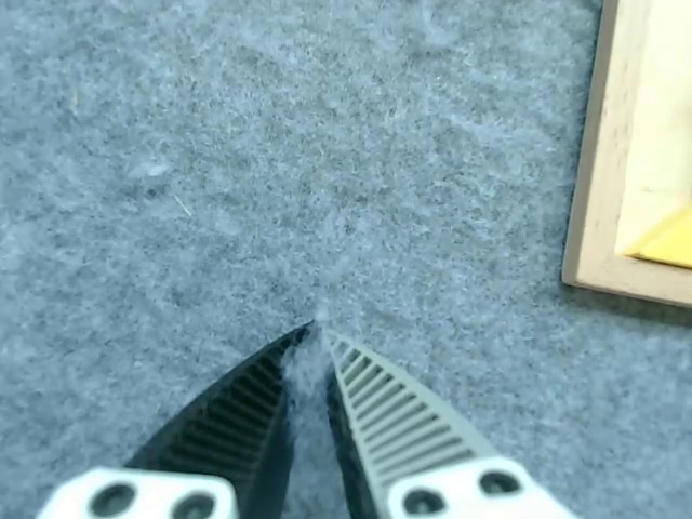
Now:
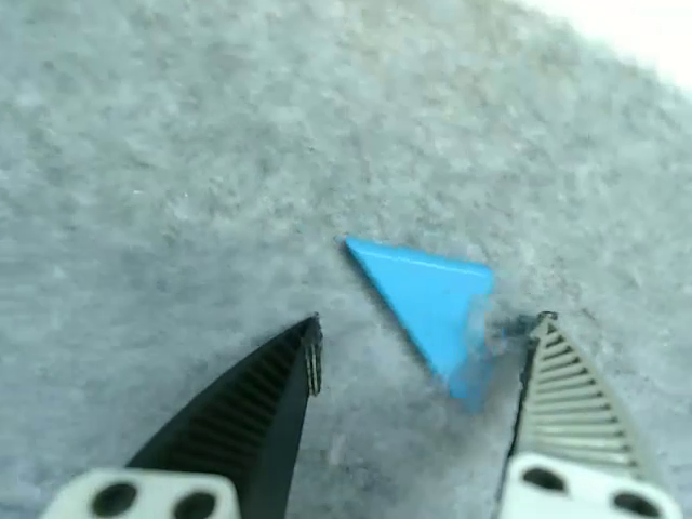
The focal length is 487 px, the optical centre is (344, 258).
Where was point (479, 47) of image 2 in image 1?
out of view
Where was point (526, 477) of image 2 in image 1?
on the gripper
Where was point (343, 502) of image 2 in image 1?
out of view
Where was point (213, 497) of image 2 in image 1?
on the gripper
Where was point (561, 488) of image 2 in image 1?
on the gripper
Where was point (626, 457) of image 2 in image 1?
on the gripper
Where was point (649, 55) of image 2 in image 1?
out of view
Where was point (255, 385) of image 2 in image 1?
on the gripper
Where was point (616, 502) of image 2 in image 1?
on the gripper
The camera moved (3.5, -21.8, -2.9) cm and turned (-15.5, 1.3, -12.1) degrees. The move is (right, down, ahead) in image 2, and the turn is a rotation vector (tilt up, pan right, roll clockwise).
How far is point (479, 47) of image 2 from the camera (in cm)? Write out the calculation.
Match in image 1: out of view, so can't triangulate
Depth by eye ≈ 10.1 cm
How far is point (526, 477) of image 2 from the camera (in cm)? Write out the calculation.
Match in image 1: it moves with the camera, so can't triangulate
Depth by eye ≈ 7.6 cm
